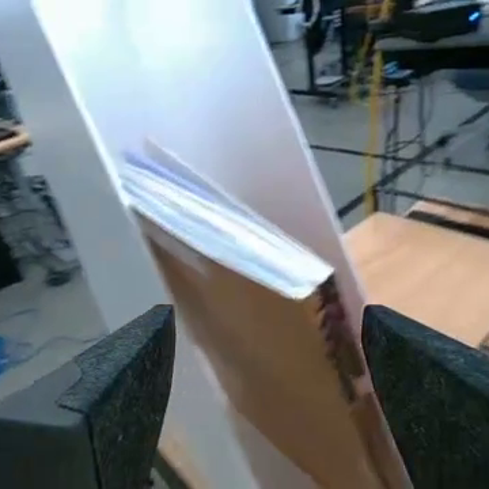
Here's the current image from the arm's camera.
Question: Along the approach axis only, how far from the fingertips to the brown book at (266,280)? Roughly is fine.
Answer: about 1 cm

